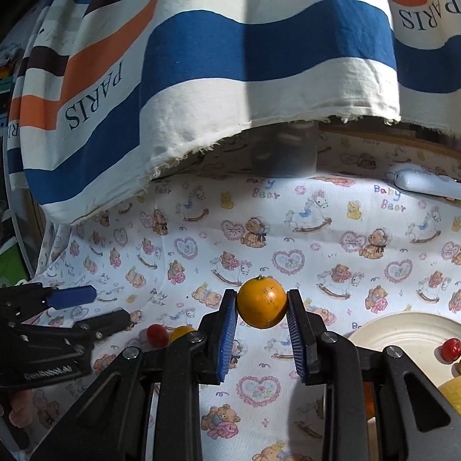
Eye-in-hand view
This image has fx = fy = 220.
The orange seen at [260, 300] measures 2.7 centimeters across.
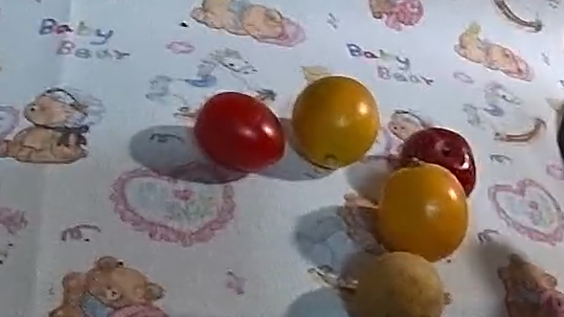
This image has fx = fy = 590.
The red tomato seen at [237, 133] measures 2.6 centimeters across.
